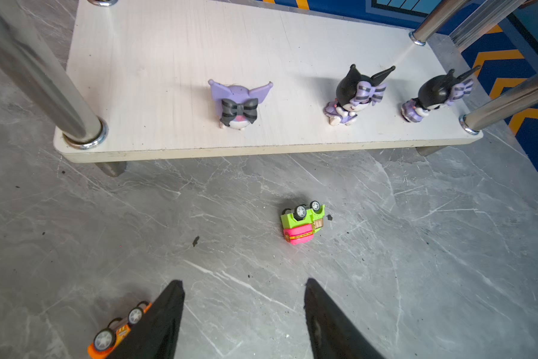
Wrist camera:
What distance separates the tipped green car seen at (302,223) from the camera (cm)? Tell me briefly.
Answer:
It's roughly 22 centimetres from the lens.
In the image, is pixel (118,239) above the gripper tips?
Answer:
Yes.
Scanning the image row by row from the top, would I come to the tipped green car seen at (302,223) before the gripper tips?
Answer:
Yes.
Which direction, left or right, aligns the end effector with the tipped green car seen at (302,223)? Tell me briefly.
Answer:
Hmm, right.
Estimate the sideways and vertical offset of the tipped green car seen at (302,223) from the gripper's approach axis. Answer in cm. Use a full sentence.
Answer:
Move the gripper 7 centimetres to the right and 6 centimetres down.
